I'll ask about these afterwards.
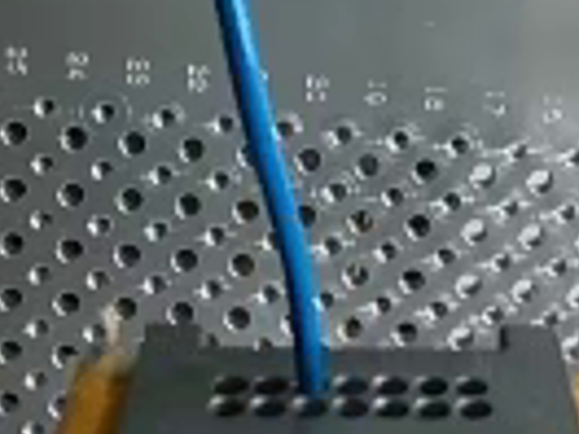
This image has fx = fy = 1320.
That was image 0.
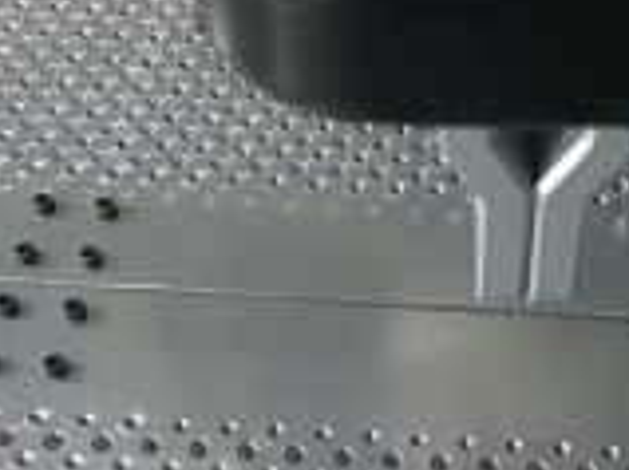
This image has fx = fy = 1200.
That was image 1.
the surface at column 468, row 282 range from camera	21.5 in.
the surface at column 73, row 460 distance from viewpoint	19.9 in.
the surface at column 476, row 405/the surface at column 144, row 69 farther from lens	The surface at column 144, row 69.
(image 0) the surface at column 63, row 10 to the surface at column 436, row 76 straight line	4.9 in.
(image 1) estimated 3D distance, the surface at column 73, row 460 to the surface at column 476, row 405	6.6 in.
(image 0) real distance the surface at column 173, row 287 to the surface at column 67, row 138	2.5 in.
